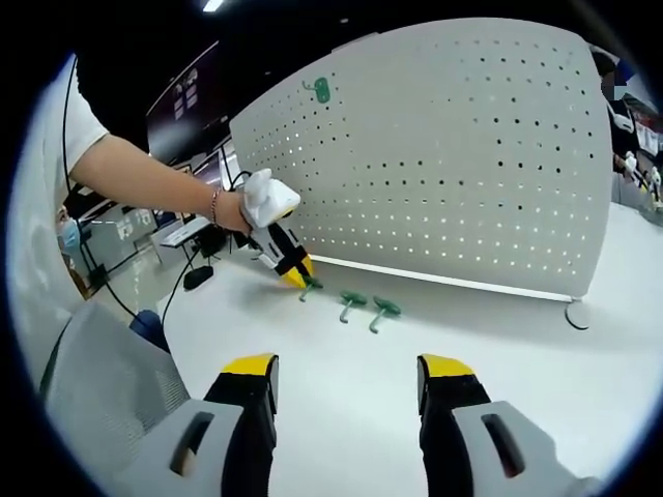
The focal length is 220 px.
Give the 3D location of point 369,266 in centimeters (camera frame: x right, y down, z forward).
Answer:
(4.6, 2.2, 39.1)

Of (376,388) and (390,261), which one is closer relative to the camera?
(376,388)

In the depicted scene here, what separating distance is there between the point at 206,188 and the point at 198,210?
1.54 inches

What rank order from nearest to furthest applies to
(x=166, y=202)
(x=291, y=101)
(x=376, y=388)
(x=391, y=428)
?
1. (x=391, y=428)
2. (x=376, y=388)
3. (x=166, y=202)
4. (x=291, y=101)

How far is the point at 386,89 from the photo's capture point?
8.66 inches

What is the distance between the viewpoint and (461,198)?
0.791 ft

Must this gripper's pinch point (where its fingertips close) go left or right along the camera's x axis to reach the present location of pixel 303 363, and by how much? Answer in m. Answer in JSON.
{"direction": "left", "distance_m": 0.059}

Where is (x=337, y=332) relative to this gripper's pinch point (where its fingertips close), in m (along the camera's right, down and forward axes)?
(-0.020, 0.047, 0.145)

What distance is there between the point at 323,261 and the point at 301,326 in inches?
7.44

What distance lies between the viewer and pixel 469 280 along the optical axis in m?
0.28

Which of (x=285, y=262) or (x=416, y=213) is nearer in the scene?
(x=416, y=213)

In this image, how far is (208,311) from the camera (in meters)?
0.37

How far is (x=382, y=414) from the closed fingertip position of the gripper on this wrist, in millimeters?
100

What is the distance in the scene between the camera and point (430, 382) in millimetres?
77

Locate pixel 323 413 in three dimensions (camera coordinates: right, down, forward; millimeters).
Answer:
(-19, 154, 171)

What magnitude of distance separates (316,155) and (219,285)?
14.50 inches

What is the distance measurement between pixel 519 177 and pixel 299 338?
343 millimetres

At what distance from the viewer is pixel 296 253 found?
367 mm

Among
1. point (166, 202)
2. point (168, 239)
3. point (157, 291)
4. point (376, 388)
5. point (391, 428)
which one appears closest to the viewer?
point (391, 428)

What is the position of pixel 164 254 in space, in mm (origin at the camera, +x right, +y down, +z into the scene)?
(-3616, -5, 3323)

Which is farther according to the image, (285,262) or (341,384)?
(285,262)

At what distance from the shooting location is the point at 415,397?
0.17 meters

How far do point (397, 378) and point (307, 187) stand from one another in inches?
13.33

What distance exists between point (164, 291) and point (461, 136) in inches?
128.16

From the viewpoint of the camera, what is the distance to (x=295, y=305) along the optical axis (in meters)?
0.34

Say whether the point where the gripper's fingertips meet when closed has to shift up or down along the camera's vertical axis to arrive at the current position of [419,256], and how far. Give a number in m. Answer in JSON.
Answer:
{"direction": "up", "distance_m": 0.053}

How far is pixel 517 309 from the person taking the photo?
22.0 cm
